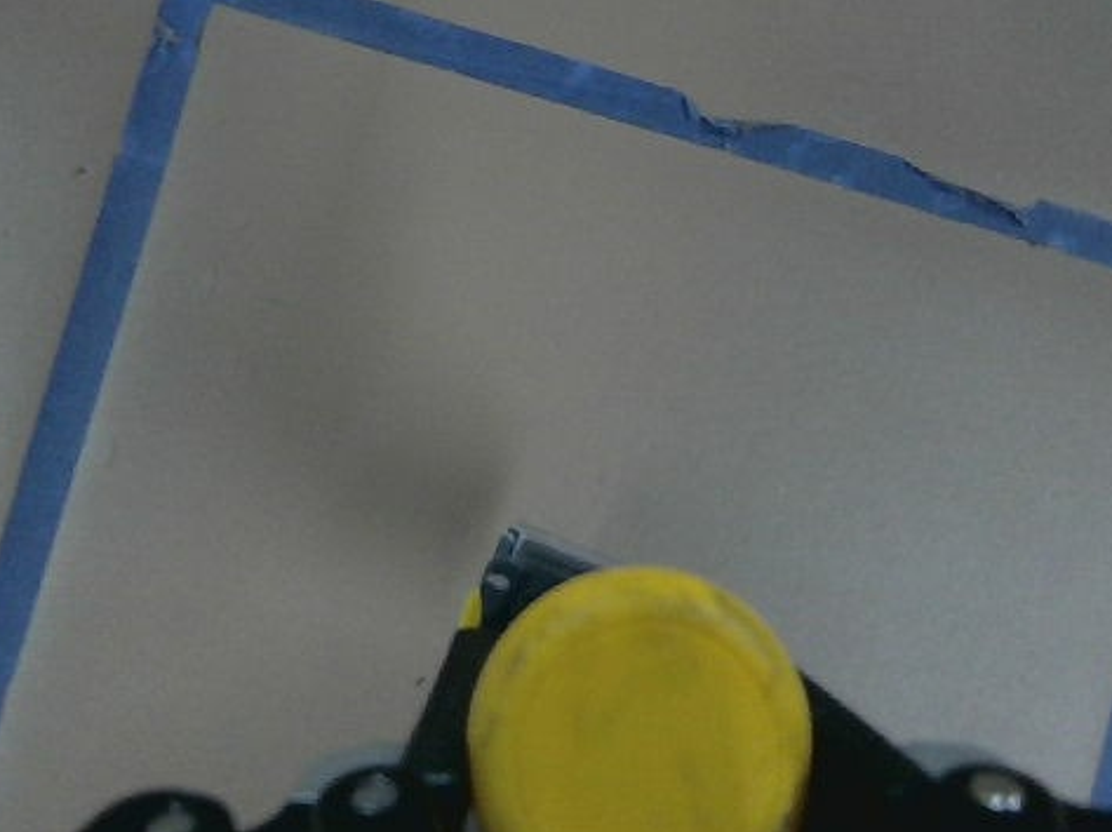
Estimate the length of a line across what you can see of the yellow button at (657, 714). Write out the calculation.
Physical size ≈ 3.6 cm
Edges: (471, 714), (807, 714)
Size in the image = 807 - 471 = 336 px
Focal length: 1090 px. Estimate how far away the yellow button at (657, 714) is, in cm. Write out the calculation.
Distance from the camera = focal length * physical size / size in the image = 1090 * 3.6 / 336 = 11.7 cm
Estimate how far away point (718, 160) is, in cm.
23.4
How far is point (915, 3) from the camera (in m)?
0.24
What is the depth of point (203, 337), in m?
0.22
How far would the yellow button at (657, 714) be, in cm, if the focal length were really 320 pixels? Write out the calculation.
Distance from the camera = focal length * physical size / size in the image = 320 * 3.6 / 336 = 3.4 cm
